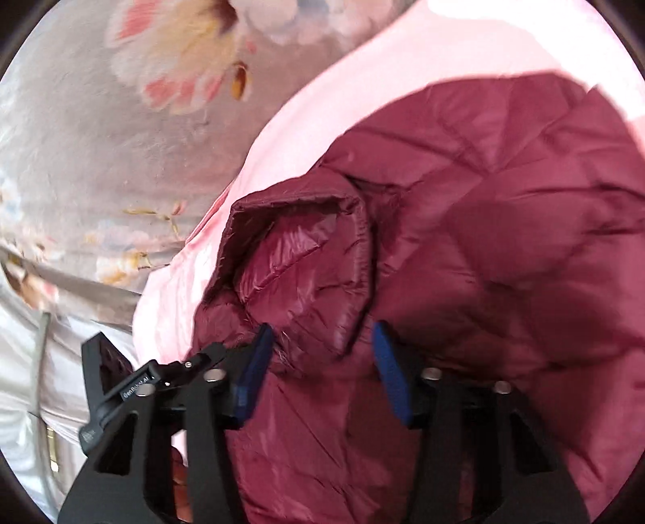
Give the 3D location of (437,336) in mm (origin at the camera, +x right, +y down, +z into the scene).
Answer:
(45, 29, 87)

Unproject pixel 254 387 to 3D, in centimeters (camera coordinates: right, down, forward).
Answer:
(-2.6, 4.8, 8.3)

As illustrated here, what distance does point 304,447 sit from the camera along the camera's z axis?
0.12m

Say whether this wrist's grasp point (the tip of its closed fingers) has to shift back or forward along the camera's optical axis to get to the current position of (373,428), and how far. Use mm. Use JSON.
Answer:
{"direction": "back", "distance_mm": 36}

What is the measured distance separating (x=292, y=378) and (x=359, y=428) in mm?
62

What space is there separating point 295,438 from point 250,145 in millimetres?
367

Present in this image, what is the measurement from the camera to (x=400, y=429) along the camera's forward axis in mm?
84

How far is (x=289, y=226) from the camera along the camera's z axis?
0.20m

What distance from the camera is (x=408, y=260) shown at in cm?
10.4

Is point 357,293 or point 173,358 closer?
point 357,293

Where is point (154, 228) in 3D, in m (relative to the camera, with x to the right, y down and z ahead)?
(-0.337, -0.065, 0.411)

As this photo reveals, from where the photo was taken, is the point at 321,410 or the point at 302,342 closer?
the point at 321,410

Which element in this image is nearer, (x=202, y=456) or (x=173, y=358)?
(x=202, y=456)

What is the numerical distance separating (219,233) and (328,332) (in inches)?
12.87

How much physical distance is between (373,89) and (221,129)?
0.713ft

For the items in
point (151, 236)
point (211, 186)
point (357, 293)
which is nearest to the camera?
point (357, 293)

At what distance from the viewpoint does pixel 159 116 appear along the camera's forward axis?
0.726 ft

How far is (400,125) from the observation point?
0.12 m

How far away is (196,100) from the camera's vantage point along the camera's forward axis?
22.9 cm

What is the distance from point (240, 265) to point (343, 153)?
163 mm

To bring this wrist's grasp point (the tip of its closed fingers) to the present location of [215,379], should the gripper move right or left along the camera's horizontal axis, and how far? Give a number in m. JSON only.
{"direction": "left", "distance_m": 0.039}

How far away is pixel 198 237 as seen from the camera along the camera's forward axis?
45.4 cm

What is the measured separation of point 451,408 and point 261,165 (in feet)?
1.02

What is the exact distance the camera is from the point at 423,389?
6.7 cm

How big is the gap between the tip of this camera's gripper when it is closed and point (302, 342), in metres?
0.03

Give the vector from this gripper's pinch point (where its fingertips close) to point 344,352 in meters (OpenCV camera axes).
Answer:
(0.011, 0.010, -0.008)

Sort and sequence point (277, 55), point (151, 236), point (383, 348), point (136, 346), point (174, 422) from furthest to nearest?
point (136, 346) > point (151, 236) > point (277, 55) > point (383, 348) > point (174, 422)
